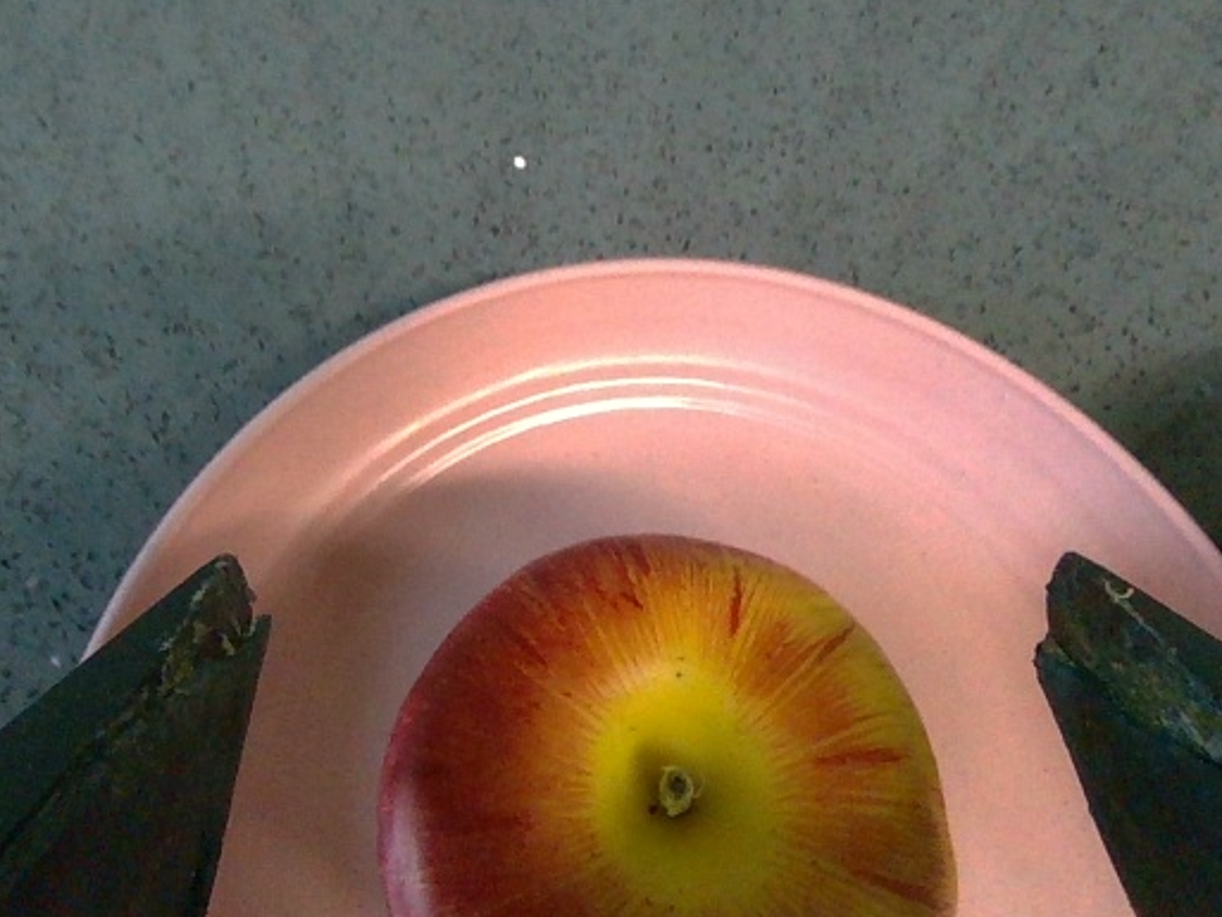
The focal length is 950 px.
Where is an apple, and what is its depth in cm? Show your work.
Location: (656, 734)
Endpoints: (394, 730), (923, 730)
Apparent span = 923 - 394 = 529 px
Physical span ≈ 6.3 cm
Depth = focal length × physical span / apparent span = 950 × 6.3 / 529 = 11.3 cm
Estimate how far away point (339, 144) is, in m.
0.247
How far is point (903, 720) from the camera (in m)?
0.112
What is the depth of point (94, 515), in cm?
19.2
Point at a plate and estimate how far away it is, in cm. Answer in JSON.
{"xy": [789, 415], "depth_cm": 19.5}
